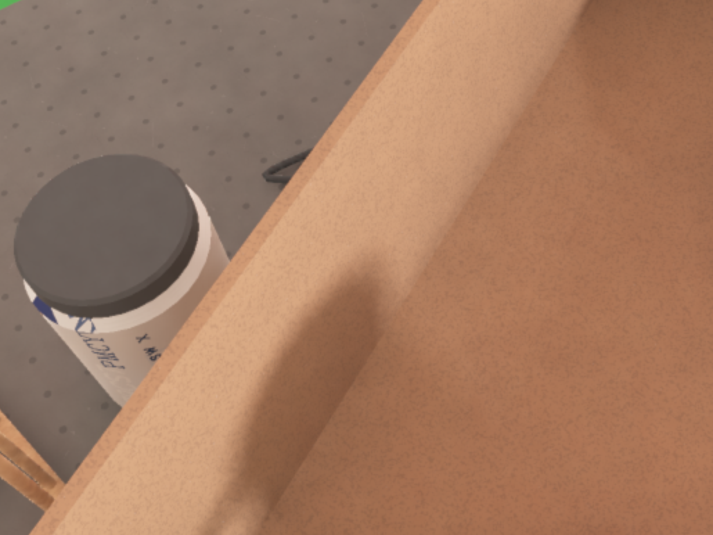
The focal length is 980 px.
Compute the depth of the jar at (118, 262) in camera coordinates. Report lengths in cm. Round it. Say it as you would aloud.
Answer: Forty-three centimetres.
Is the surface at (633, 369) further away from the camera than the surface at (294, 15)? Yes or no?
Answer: No.
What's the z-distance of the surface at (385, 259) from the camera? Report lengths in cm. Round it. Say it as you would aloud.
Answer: Forty-nine centimetres.
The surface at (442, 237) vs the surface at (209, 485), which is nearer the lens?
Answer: The surface at (209, 485).
